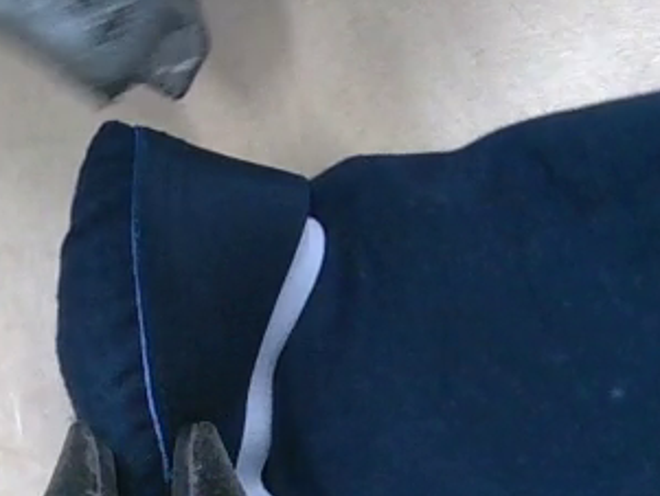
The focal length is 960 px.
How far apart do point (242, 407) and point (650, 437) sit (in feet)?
0.194

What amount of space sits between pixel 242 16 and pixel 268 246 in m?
0.072

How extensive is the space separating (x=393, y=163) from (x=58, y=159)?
0.083 metres

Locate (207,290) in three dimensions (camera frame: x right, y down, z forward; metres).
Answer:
(-0.019, 0.007, 0.148)

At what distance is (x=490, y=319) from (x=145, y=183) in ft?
0.189

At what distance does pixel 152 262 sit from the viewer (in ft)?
0.459

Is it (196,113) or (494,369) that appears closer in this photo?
(494,369)

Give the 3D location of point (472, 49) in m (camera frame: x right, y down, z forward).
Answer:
(0.026, -0.037, 0.193)

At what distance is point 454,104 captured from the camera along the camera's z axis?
0.189 metres

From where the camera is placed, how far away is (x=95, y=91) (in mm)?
103

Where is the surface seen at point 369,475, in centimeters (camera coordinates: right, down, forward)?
(0.6, 3.6, 15.0)

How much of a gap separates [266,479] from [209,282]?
35 millimetres

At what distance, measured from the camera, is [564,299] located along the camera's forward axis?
0.152m

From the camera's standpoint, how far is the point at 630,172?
0.504 feet

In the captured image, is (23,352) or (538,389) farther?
(23,352)

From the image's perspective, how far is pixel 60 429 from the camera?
188mm

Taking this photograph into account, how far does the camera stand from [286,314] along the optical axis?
0.164m

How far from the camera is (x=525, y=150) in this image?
0.534 feet

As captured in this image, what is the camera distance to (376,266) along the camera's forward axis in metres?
0.165
